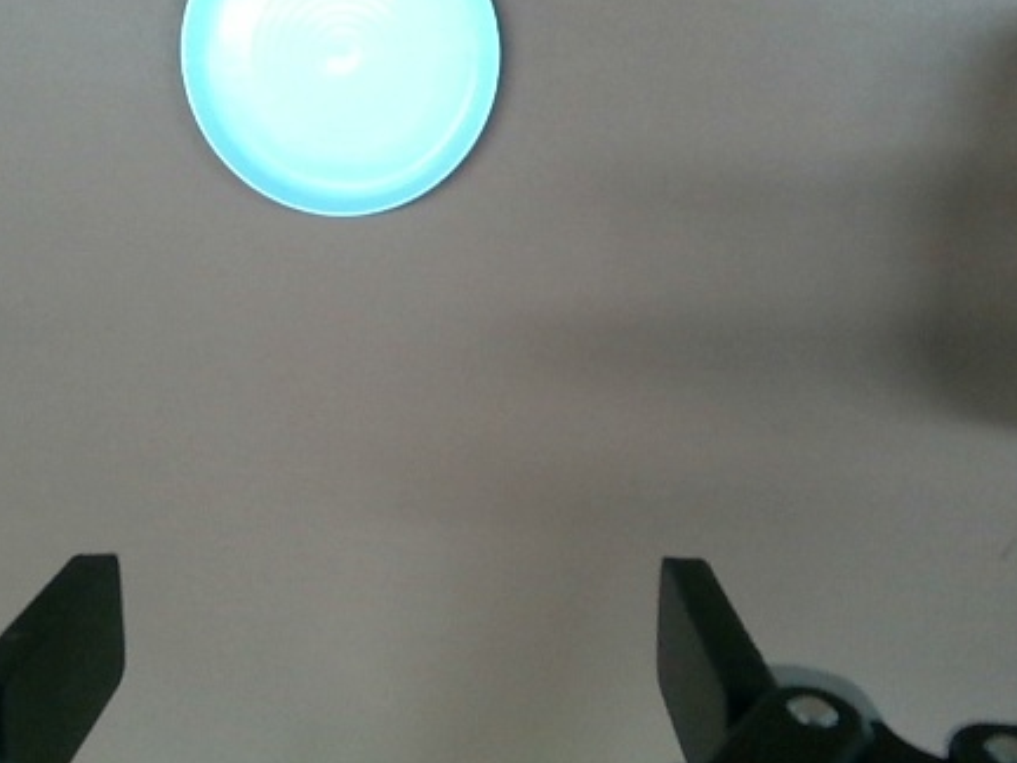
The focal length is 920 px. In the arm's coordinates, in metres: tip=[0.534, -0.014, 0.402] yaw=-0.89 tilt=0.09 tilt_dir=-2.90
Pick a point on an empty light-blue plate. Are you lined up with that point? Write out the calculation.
Empty light-blue plate: at (342, 50)
Going straight down, the gripper lands at: (455, 254)
Error right in the picture: about -0.065 m
Error up in the picture: about 0.125 m
Picture right, in the arm's axes = (cos(yaw), sin(yaw)) = (cos(-0.89), sin(-0.89)) = (0.629, -0.777)
Picture up, in the arm's axes = (-sin(yaw), cos(yaw)) = (0.777, 0.629)
Move = error right * picture right + error up * picture up = -0.065 * (0.629, -0.777) + 0.125 * (0.777, 0.629) = (0.056, 0.129) m
Target = tip + move = (0.534, -0.014) + (0.056, 0.129) = (0.590, 0.115) m
Length of the move = sqrt(0.056^2 + 0.129^2) = 0.141 m
Lined up (within 0.02 m)? 0.141 >= 0.02, so no
